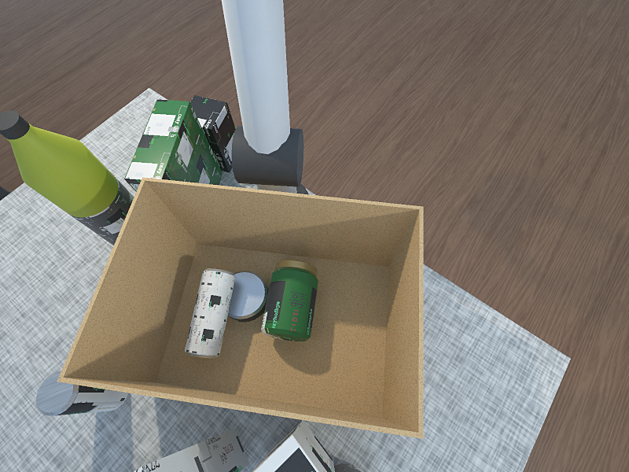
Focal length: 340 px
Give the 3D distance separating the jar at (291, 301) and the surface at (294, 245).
11.3 centimeters.
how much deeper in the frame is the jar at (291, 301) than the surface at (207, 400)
17.9 centimeters.
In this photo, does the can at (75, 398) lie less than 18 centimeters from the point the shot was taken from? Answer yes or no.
No.
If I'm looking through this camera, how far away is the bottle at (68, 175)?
44.2 centimeters.
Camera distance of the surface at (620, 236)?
137.6 centimeters.
